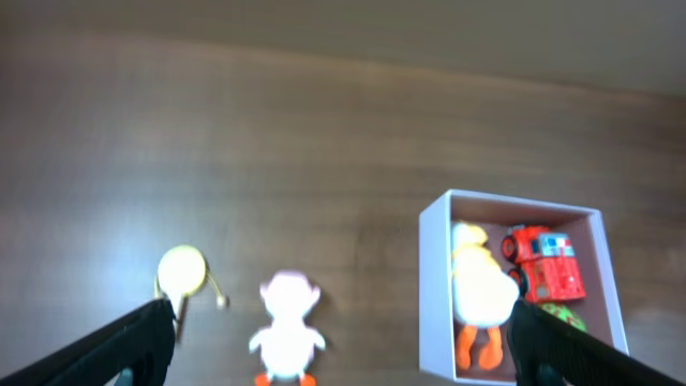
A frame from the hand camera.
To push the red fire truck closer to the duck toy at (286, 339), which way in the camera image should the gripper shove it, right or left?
left
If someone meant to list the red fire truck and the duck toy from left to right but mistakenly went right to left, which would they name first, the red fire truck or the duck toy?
the red fire truck
